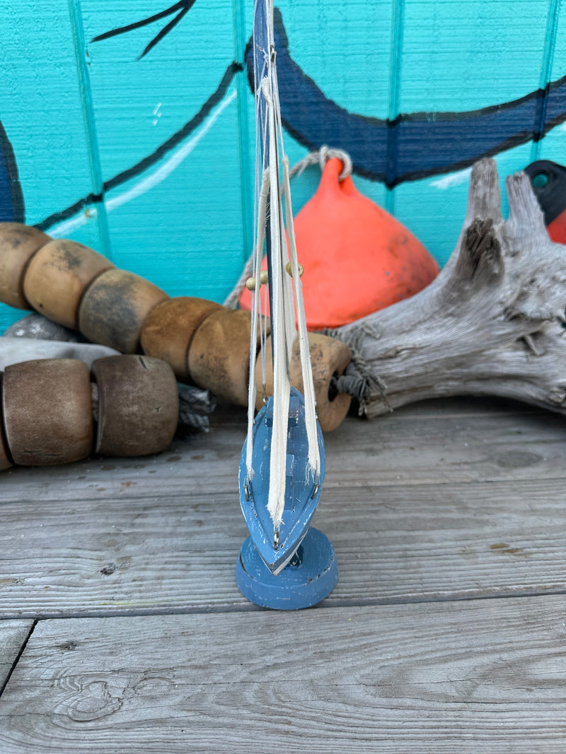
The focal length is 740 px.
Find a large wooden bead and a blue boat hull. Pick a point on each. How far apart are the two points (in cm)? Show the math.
Large wooden bead: at (135, 405), depth ~ 67.8 cm
Blue boat hull: at (293, 487), depth ~ 52.9 cm
Difference in the image plane ~ 15.2 cm
Depth difference = 67.8 - 52.9 = 14.9 cm
Straight-line distance = sqrt(difference in the image plane**2 + depth difference**2) = sqrt(15.2**2 + 14.9**2) = 21.3 cm
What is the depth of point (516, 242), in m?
0.76
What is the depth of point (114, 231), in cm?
92.9
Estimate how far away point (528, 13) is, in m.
0.88
